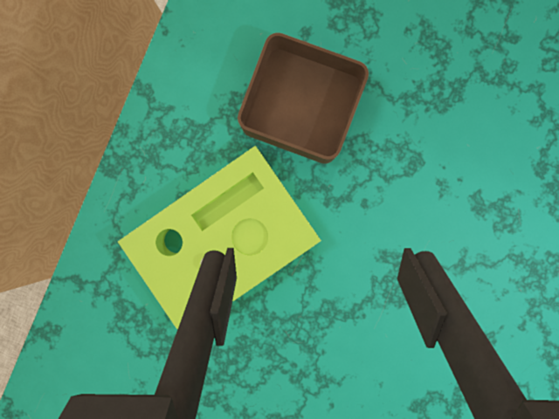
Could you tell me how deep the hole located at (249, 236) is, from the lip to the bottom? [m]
Roughly 0.004 m
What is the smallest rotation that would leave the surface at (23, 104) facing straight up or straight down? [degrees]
Roughly 90°
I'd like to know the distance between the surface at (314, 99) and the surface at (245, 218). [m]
Roughly 0.159 m
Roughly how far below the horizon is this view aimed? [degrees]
Roughly 89°
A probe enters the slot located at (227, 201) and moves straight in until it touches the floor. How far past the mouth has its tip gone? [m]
Roughly 0.012 m
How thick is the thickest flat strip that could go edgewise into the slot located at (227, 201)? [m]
Roughly 0.022 m
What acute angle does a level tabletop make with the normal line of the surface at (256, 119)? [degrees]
Roughly 90°
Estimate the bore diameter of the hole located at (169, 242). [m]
Roughly 0.030 m
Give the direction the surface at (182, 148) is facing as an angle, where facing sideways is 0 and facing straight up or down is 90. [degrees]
Roughly 90°
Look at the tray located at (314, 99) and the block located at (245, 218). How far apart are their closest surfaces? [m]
Roughly 0.011 m
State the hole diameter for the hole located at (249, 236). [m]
Roughly 0.041 m
